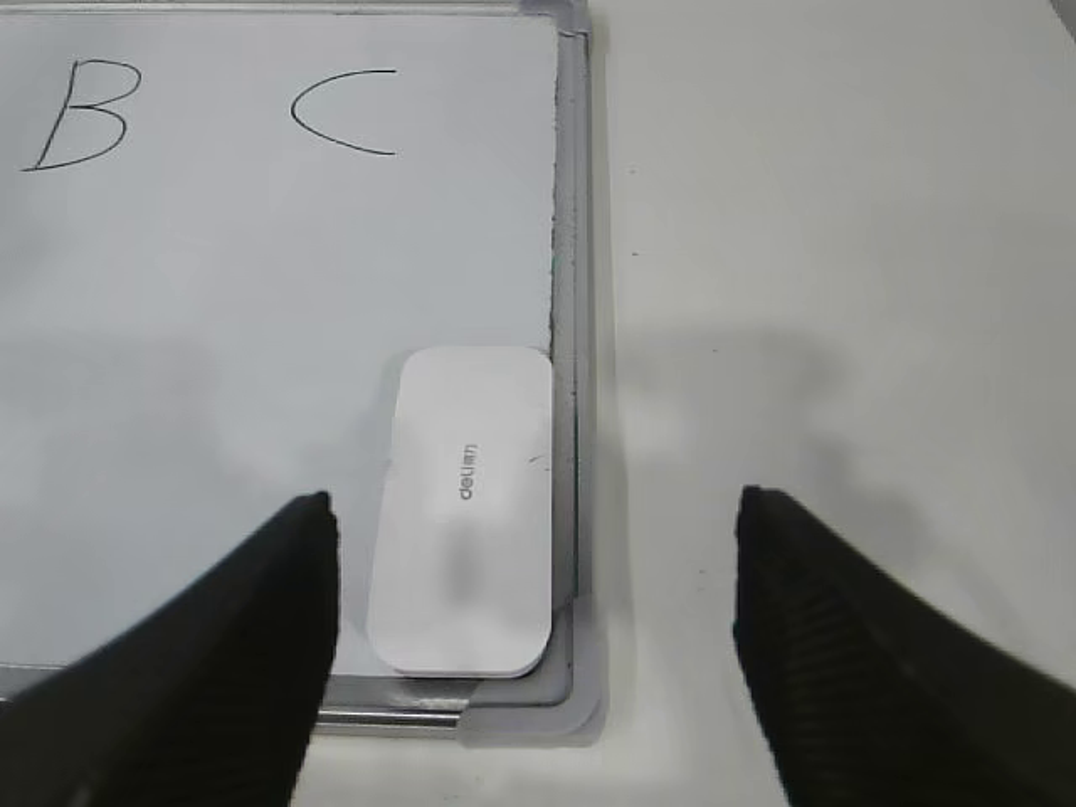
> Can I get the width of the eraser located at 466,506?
In reality, the eraser located at 466,506 is 61 mm wide.
